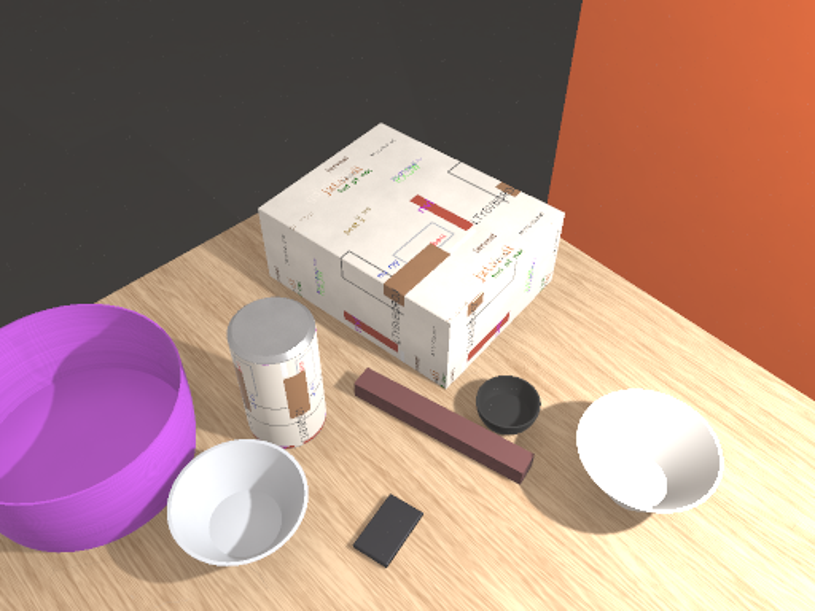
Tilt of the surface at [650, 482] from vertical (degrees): 90
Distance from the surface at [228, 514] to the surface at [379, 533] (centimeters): 12.0
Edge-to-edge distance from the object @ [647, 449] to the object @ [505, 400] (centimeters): 4.9
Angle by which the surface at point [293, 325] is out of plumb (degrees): 90
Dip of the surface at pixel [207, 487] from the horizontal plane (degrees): 60
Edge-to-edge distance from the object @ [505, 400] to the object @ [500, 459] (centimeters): 0.6
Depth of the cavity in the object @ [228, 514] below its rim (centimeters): 3.7
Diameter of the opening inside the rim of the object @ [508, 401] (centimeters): 5.1
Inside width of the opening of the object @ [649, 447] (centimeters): 10.3
